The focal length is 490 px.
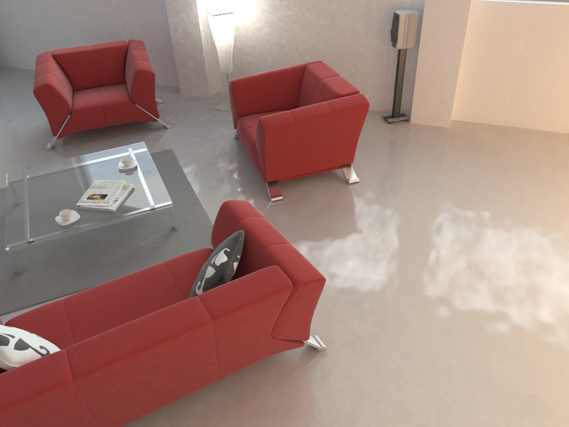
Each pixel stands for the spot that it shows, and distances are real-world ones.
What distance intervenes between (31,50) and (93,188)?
417 cm

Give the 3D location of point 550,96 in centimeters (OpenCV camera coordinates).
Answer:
(258, -113, 477)

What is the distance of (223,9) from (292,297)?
3.69 m

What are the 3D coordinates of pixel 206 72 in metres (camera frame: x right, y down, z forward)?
(-0.91, -1.66, 5.80)

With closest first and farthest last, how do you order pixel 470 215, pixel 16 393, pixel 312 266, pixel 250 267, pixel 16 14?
1. pixel 16 393
2. pixel 312 266
3. pixel 250 267
4. pixel 470 215
5. pixel 16 14

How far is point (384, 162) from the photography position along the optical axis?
460cm

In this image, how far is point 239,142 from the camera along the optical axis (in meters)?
5.03

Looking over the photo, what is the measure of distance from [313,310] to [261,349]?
13.5 inches

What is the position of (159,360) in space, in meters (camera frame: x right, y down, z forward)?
(-0.54, 0.64, 2.14)

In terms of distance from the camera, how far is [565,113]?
481 cm

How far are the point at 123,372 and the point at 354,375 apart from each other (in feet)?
4.25

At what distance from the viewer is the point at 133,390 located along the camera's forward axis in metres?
2.21

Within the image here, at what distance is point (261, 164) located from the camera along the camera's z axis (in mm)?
4093

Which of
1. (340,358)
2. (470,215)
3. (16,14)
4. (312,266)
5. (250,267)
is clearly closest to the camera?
(312,266)

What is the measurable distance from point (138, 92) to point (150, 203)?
1.81 metres

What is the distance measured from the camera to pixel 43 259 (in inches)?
144

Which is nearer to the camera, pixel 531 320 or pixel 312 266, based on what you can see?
pixel 312 266

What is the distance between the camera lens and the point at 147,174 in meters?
4.02

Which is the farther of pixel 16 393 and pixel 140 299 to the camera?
pixel 140 299

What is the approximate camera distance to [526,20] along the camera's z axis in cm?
448

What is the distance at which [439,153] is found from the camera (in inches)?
185

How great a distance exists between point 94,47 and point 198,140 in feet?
5.26

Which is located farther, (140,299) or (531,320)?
(531,320)
